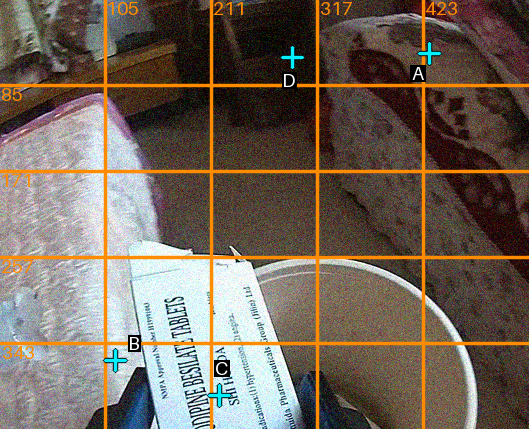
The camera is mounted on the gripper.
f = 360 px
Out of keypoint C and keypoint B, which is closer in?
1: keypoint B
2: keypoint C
2
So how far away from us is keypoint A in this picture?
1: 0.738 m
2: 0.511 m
2
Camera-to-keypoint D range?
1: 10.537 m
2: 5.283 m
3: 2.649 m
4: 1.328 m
4
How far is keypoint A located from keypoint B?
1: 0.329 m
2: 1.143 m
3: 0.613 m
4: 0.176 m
3
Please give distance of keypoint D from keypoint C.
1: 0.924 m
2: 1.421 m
2
